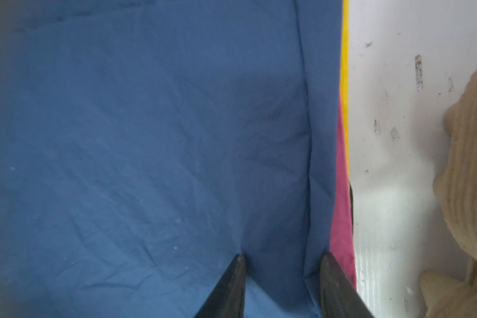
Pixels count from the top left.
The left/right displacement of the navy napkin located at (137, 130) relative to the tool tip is 65 mm left.
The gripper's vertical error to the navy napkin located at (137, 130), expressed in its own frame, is 59 mm up.
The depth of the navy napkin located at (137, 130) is 87 mm.
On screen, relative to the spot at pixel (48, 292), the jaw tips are higher.
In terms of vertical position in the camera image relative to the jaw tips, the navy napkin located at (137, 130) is further up.
